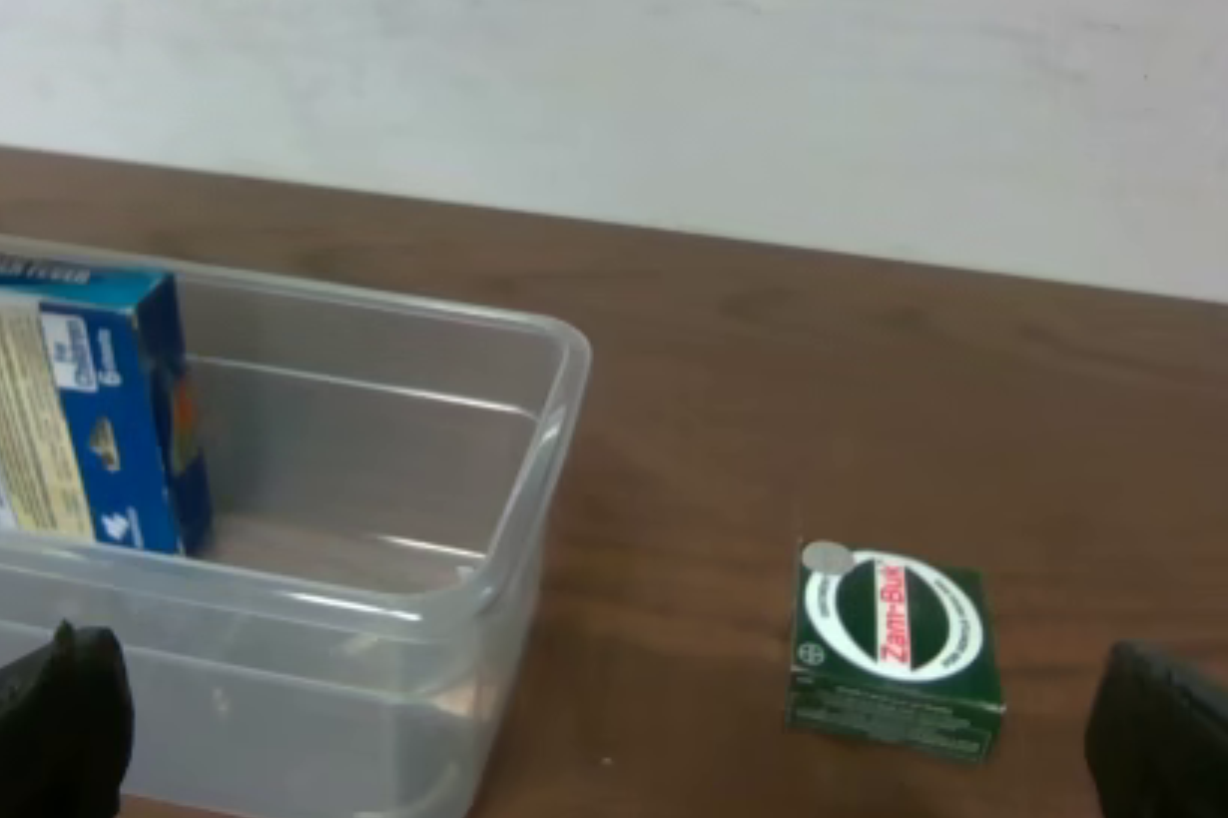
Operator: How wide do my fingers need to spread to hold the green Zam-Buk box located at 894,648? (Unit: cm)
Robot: A grasp on the green Zam-Buk box located at 894,648 requires a jaw opening of about 6.1 centimeters.
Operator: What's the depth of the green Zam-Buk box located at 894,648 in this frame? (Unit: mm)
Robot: Looking through the camera, the green Zam-Buk box located at 894,648 is about 295 millimeters away.
